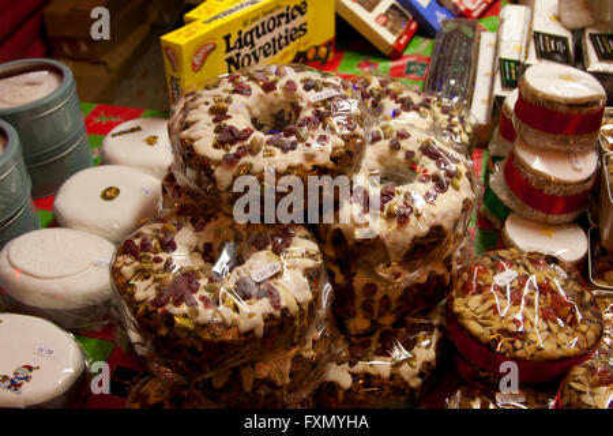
From where this photo was taken, how far away is the container of mixed nuts at (523, 315), in m? Round it.
Answer: 0.88 m
Using depth, how far is the container of mixed nuts at (523, 315) from the point at (545, 87), in m? Round it.
Answer: 0.29 m
is the point at (350, 115) nearer to camera compared to the point at (59, 87)
Yes or no?
Answer: yes
Looking at this photo, what's the depth of the point at (75, 256), in m? Round it.
Answer: 1.01 m
how far away is the point at (545, 87) from the camera in this shot
(in m) Round it.
Answer: 1.01 m
Next, the distance between the point at (59, 87) and the point at (350, 115). (in m) Round it.
Answer: 0.42 m
